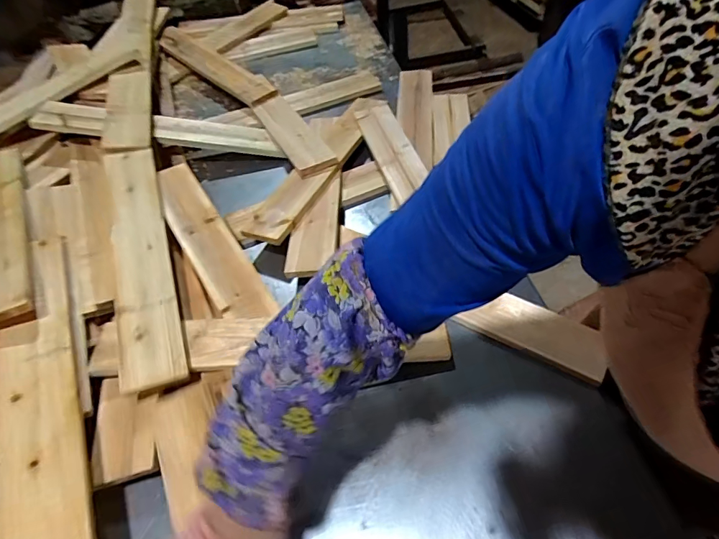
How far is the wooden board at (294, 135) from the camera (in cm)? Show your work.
Opposite edges: (264, 101), (322, 170)
Physical span ≈ 19.6 cm
Span in the image = √((322 - 264)² + (170 - 101)²) = 90 px
Focal length ≈ 410 px
Depth = focal length × physical span / span in the image = 410 × 19.6 / 90 = 89.3 cm
